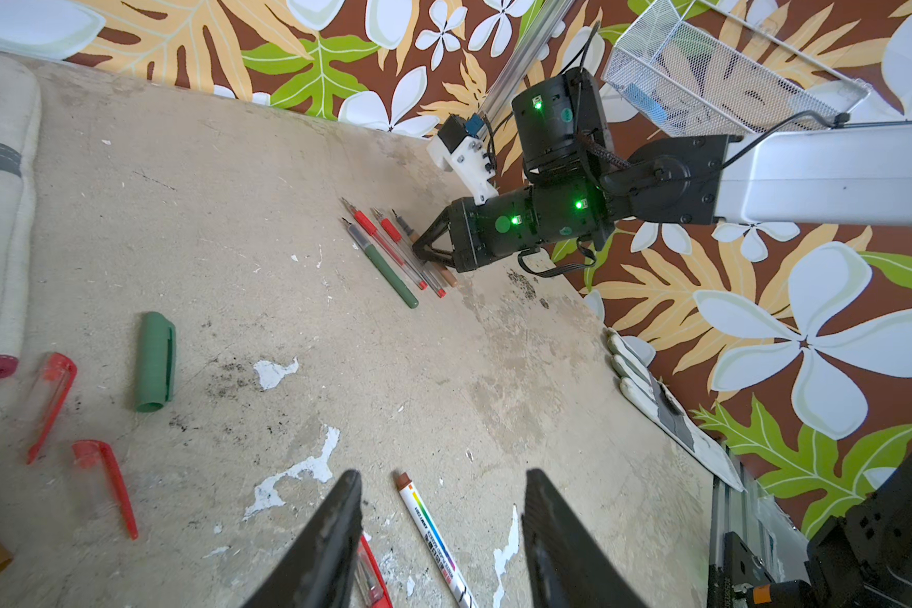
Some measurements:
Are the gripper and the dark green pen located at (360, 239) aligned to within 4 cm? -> no
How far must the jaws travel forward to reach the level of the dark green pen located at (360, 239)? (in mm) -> 299 mm
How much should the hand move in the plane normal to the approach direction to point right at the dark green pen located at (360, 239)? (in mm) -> left: 89 mm, then down: 33 mm
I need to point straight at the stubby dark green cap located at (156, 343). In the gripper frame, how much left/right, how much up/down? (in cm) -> left: 17.0 cm, then down: 3.0 cm
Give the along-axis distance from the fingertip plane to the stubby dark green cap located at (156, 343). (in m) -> 0.110 m
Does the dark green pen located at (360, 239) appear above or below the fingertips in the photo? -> above
